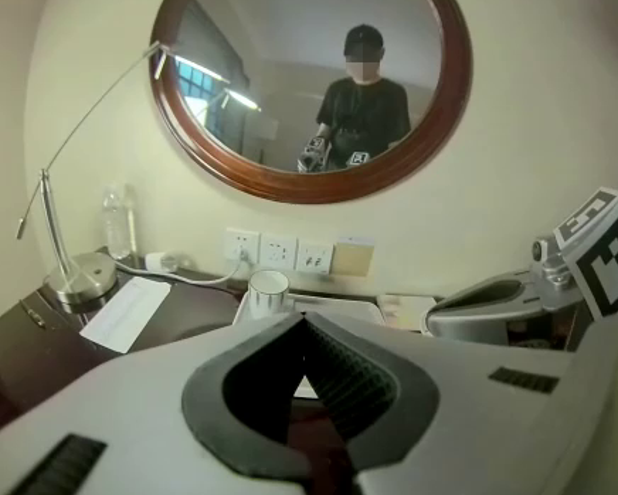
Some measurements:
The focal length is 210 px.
**Could you estimate how far the spot at pixel (244, 243) is from the camera, in cm? Tell me briefly.**
I'd estimate 54.2 centimeters.

**For this image, is the camera closer to the spot at pixel (285, 321) or not, when compared with the spot at pixel (491, 122)?**
yes

**Which of these two is further from the camera: the spot at pixel (136, 263), the spot at pixel (153, 321)? Tell me briefly.**
The spot at pixel (136, 263), I'd say.

**Depth of the spot at pixel (345, 325) from the viewer, in cm? Tell me briefly.**
About 10.2 centimeters.

